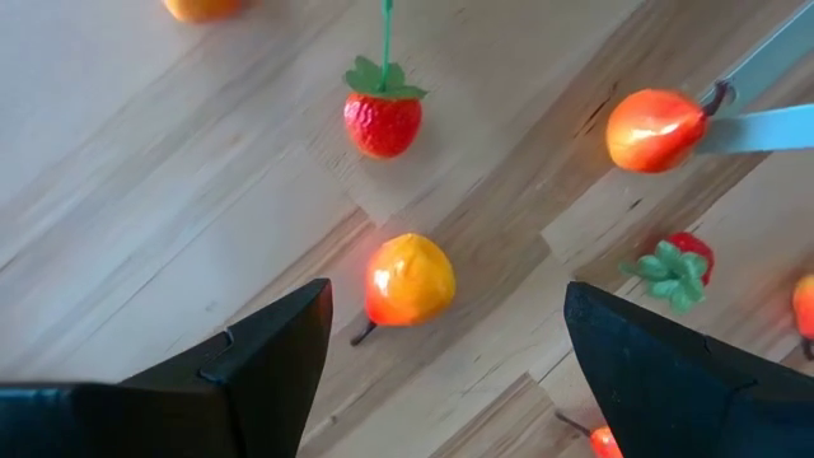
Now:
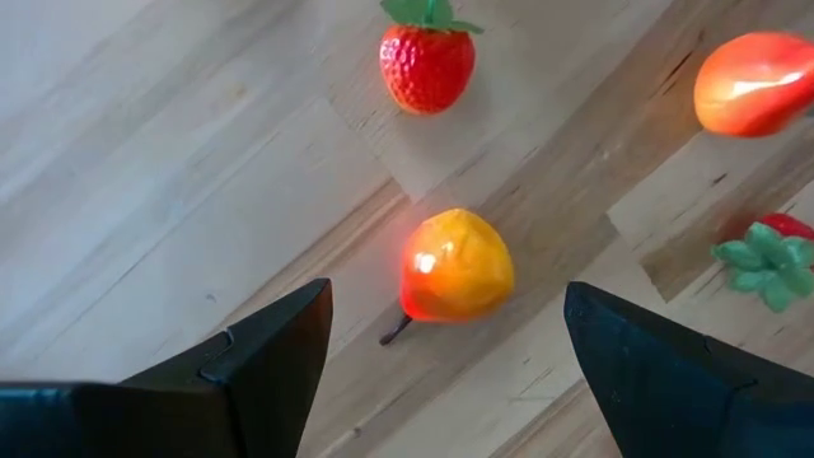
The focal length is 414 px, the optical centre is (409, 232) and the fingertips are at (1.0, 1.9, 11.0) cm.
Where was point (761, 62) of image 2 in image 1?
[649, 116]
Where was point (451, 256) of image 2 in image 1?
[401, 273]
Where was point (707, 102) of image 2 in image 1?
[615, 144]
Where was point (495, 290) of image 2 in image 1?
[436, 301]
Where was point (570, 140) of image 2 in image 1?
[508, 174]
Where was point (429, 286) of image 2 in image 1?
[385, 297]
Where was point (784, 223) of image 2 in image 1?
[684, 241]
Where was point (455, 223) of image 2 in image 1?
[406, 245]
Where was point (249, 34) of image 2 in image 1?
[244, 94]
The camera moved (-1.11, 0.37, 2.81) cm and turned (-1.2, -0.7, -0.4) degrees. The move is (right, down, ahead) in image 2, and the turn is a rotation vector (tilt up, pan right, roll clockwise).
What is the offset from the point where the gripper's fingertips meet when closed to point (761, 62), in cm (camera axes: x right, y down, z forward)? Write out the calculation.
Match in image 1: (649, 116)
Lens distortion: small
Without the rotation = (649, 116) rotated by (1.2, 0.7, 0.4) degrees = (658, 107)
Parallax in x = 658 - 761 = -103 px
Pixels from centre = 658 - 409 = 249 px
Depth = (focal length · move right - pixels from centre · move ahead) / parallax = (414 · (-1.11) - 249 · 2.81) / (-103) = (-459.54 - 699.69) / (-103) = -1159.23 / (-103) = 11.3 cm
Right of the camera ≈ 9.8 cm
Down from the camera ≈ -4.7 cm
Offset = (right, down, depth) - fingertips = (9.8, -4.7, 11.3) - (1.0, 1.9, 11.0) = (8.8, -6.6, 0.3) cm
Would the fingertips close on that exact spot? no
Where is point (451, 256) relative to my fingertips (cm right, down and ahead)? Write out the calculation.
Match in image 1: (401, 273)
Lens distortion: small
Without the rotation = (401, 273) rotated by (1.2, 0.7, 0.4) degrees = (406, 264)
Parallax in x = 406 - 451 = -45 px
Pixels from centre = 406 - 409 = -3 px
Depth = (focal length · move right - pixels from centre · move ahead) / parallax = (414 · (-1.11) - (-3) · 2.81) / (-45) = (-459.54 - (-8.43)) / (-45) = -451.11 / (-45) = 10.0 cm
Right of the camera = (x - centre x) · depth / focal length = (451 - 409) · 10.0 / 414 = 1.0 cm
Down from the camera = (y - centre y) · depth / focal length = (256 - 232) · 10.0 / 414 = 0.6 cm
Offset = (right, down, depth) - fingertips = (1.0, 0.6, 10.0) - (1.0, 1.9, 11.0) = (0.0, -1.3, -1.0) cm
Would the fingertips close on that exact spot? maybe
